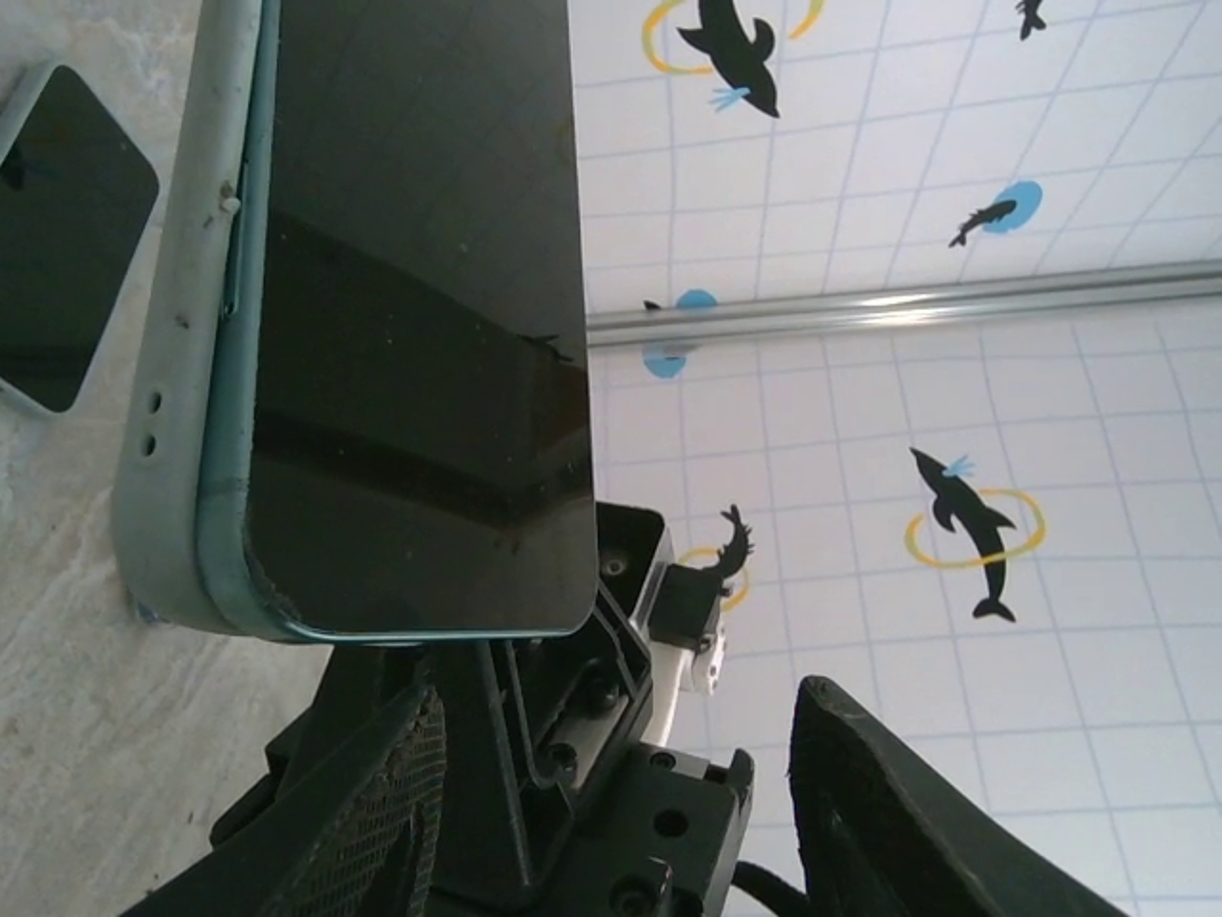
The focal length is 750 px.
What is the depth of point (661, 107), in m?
0.603
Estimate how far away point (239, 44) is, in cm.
8.7
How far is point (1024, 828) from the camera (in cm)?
62.9
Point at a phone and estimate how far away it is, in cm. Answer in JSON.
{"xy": [79, 186], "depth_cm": 32.7}
